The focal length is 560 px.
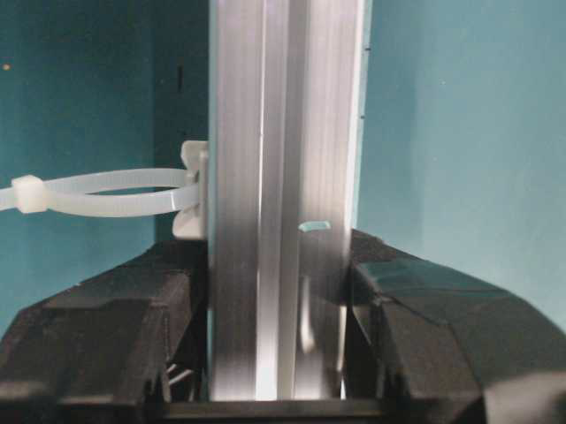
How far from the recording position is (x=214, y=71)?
0.368 ft

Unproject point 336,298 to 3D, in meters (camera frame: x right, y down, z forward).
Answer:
(0.013, 0.019, 0.119)

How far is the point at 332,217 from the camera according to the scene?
0.116 meters

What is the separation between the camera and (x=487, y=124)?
6.54 inches

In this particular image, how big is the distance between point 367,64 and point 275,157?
0.064m

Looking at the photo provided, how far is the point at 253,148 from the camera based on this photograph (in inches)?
4.47

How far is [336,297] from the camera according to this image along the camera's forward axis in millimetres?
119

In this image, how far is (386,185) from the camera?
0.170 metres

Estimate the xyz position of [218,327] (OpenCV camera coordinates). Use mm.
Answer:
(-11, 25, 119)

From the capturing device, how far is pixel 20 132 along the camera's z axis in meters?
0.161

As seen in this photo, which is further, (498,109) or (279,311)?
(498,109)

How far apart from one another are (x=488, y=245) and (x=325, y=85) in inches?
3.60

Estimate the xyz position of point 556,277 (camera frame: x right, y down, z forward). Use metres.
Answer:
(0.089, 0.022, 0.176)

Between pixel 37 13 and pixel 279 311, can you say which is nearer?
pixel 279 311

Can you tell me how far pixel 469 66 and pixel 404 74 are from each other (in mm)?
19

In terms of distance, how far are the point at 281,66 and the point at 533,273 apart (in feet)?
0.375

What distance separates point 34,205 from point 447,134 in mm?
115

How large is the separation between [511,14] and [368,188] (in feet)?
0.209

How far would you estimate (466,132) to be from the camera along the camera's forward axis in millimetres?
167

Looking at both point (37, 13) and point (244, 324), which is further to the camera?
point (37, 13)

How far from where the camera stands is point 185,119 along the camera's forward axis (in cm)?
15.8
